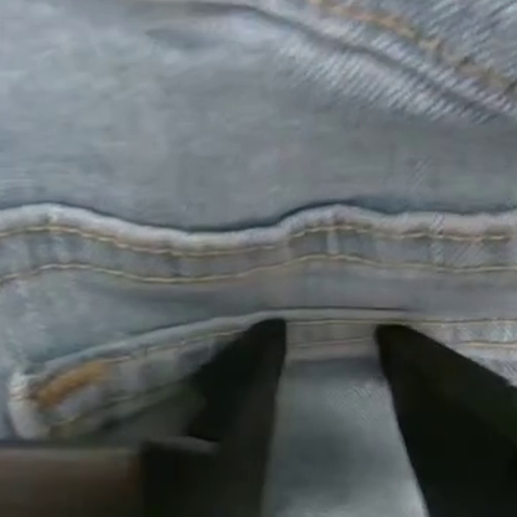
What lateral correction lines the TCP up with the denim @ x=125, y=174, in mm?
39 mm to the left to line up with the denim @ x=125, y=174.
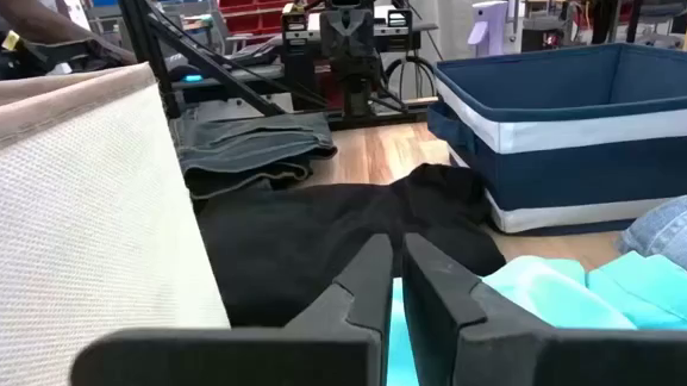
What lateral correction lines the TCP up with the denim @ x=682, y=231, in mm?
214 mm to the right to line up with the denim @ x=682, y=231.
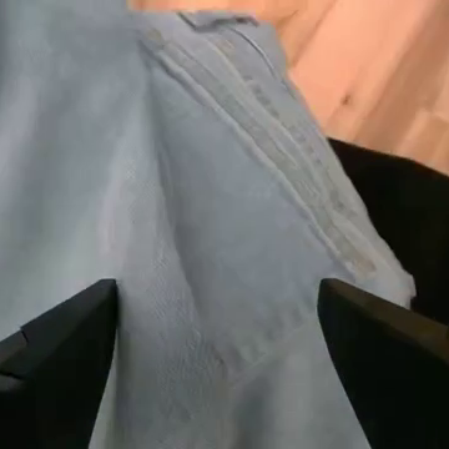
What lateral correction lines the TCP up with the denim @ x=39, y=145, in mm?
60 mm to the left to line up with the denim @ x=39, y=145.
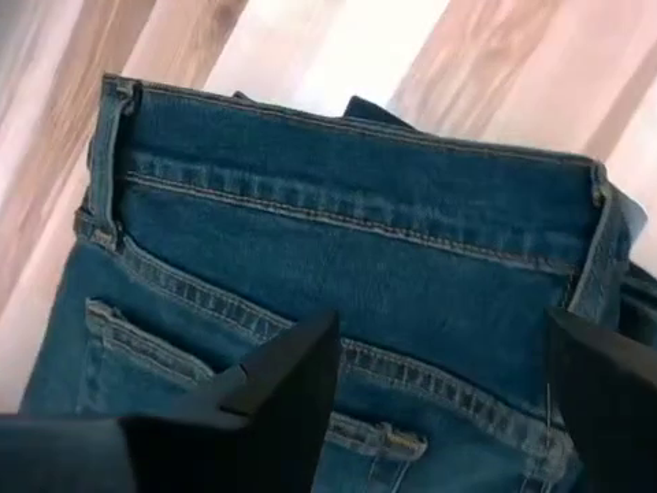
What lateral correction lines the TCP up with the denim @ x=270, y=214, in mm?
60 mm to the left to line up with the denim @ x=270, y=214.
